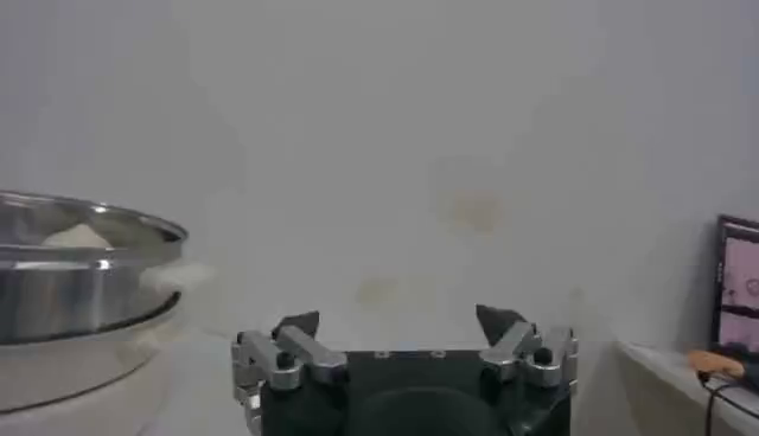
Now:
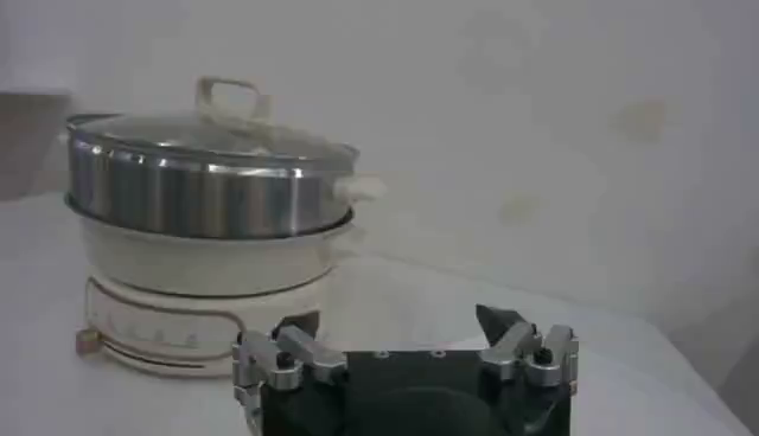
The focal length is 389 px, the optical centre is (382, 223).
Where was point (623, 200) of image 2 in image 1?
[473, 281]
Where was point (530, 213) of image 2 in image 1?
[393, 293]
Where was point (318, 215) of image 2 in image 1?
[126, 308]
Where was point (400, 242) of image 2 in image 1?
[266, 321]
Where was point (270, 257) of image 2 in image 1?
[58, 360]
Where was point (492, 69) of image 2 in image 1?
[355, 158]
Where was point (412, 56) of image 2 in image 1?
[281, 140]
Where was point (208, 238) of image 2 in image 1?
out of view
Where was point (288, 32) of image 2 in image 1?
[159, 105]
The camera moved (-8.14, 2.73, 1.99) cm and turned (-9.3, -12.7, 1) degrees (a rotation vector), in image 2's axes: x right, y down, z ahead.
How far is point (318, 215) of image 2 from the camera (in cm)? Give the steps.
Same point in image 1: (126, 308)
Lens distortion: small
Corrected for the turn = (126, 308) rotated by (9.3, 12.7, -1) degrees = (240, 241)
Disparity in x = 240 - 318 = -78 px
Pixels from centre = 240 - 382 = -142 px
Depth = (focal length · move right - pixels from centre · move ahead) / disparity = (389 · (-8.14) - (-142) · 1.99) / (-78) = (-3166.46 - (-282.58)) / (-78) = -2883.88 / (-78) = 37.0 cm
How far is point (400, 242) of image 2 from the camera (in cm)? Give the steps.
Same point in image 1: (266, 321)
Lens distortion: small
Corrected for the turn = (266, 321) rotated by (9.3, 12.7, -1) degrees = (358, 254)
Disparity in x = 358 - 400 = -42 px
Pixels from centre = 358 - 382 = -24 px
Depth = (focal length · move right - pixels from centre · move ahead) / disparity = (389 · (-8.14) - (-24) · 1.99) / (-42) = (-3166.46 - (-47.76)) / (-42) = -3118.7 / (-42) = 74.3 cm
